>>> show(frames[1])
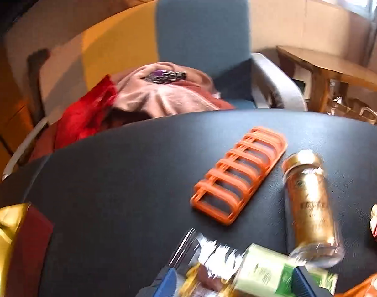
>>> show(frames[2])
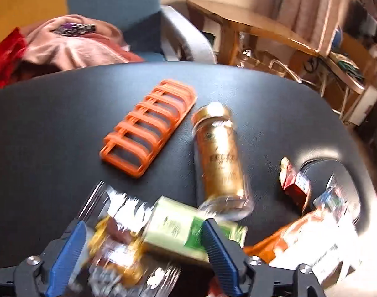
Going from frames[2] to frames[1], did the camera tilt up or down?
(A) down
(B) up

B

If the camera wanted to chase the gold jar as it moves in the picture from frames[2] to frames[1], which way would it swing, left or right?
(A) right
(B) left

A

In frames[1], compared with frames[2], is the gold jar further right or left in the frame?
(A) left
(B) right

B

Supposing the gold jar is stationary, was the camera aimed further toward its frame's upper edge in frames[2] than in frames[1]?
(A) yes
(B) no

B

